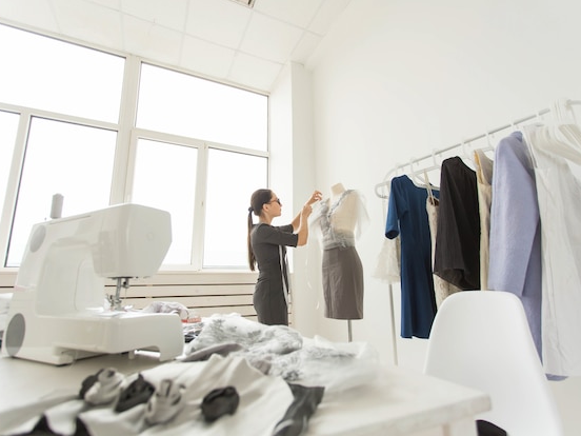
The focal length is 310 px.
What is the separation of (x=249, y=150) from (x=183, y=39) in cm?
125

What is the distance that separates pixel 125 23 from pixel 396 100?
2495 millimetres

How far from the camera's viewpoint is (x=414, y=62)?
6.87 ft

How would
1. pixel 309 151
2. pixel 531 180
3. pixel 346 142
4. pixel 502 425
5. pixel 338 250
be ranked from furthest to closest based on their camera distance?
pixel 309 151 > pixel 346 142 > pixel 338 250 > pixel 531 180 > pixel 502 425

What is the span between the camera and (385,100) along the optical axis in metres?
2.33

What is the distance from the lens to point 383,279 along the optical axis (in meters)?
1.61

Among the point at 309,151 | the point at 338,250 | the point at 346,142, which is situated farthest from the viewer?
the point at 309,151

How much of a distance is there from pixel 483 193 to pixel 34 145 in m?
3.46

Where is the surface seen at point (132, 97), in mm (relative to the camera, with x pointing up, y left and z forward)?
(1221, 1599, 3124)

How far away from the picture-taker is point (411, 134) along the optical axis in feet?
6.73

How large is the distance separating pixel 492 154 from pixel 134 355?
1762mm

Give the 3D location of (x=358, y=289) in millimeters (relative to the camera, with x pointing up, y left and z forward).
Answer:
(-413, -397, 1766)

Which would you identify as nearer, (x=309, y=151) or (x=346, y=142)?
(x=346, y=142)

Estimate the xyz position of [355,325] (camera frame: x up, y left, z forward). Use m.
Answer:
(-0.86, -0.52, 2.43)

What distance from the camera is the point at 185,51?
10.3ft

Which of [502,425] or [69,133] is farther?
[69,133]

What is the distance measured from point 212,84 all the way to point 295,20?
4.31 feet

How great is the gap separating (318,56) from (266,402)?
3.49 m

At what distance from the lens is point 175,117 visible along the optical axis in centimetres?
338

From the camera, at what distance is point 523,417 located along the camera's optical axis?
2.45 feet

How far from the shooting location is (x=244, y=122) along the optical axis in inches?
147

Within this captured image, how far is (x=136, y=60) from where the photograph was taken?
3199 millimetres

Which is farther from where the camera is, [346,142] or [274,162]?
[274,162]
